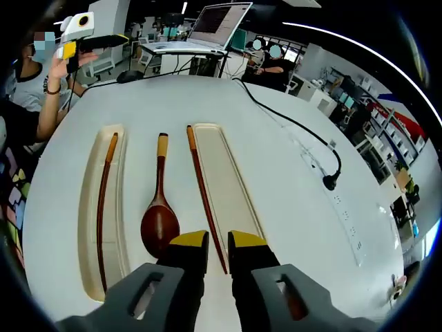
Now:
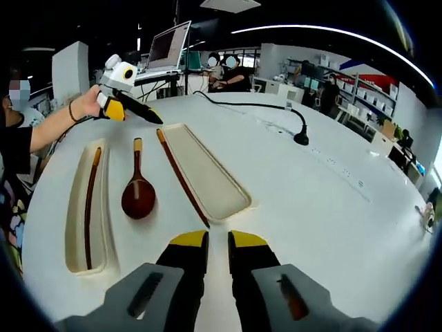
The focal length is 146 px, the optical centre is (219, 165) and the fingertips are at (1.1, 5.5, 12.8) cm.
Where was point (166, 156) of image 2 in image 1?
[194, 171]
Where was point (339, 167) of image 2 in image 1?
[349, 224]
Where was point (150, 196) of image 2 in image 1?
[173, 231]
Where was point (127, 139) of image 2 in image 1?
[150, 126]
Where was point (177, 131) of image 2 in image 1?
[210, 134]
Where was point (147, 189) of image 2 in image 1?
[170, 222]
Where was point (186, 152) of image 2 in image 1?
[217, 172]
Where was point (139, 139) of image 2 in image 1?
[165, 136]
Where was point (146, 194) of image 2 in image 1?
[170, 229]
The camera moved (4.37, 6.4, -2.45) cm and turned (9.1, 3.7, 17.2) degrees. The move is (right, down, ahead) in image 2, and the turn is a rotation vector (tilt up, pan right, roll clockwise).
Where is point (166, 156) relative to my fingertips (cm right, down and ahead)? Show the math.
Same point in image 1: (194, 171)
Lens distortion: small
Corrected for the turn = (194, 171) rotated by (-9.1, -3.7, -17.2) degrees = (190, 203)
Disparity in y = 203 - 156 = 47 px
Pixels from centre = 203 - 165 = 38 px
Depth = (focal length * move down - pixels from centre * move ahead) / disparity = (146 * 6.4 - 38 * (-2.45)) / 47 = (934.4 - (-93.1)) / 47 = 1027.5 / 47 = 21.9 cm
Right of the camera ≈ -8.3 cm
Down from the camera ≈ -1.3 cm
Offset = (right, down, depth) - fingertips = (-8.3, -1.3, 21.9) - (1.1, 5.5, 12.8) = (-9.4, -6.8, 9.1) cm
Between the fingers? no
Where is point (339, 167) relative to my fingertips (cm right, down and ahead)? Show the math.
Same point in image 1: (349, 224)
Lens distortion: too large to triangulate
Depth by eye ≈ 22.1 cm
Right of the camera ≈ 24.4 cm
Down from the camera ≈ 0.5 cm
Offset = (right, down, depth) - fingertips = (24.4, 0.5, 22.1) - (1.1, 5.5, 12.8) = (23.3, -5.0, 9.3) cm
Between the fingers? no
